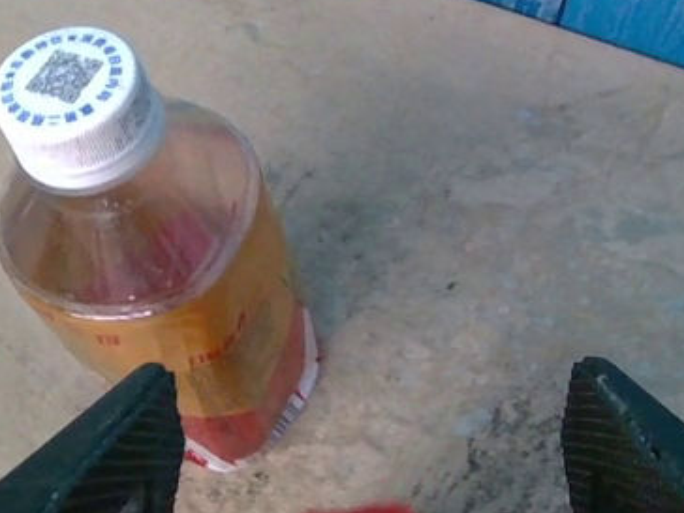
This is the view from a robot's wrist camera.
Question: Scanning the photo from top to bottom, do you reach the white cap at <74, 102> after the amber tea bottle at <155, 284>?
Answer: no

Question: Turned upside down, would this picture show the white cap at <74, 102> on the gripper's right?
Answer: yes

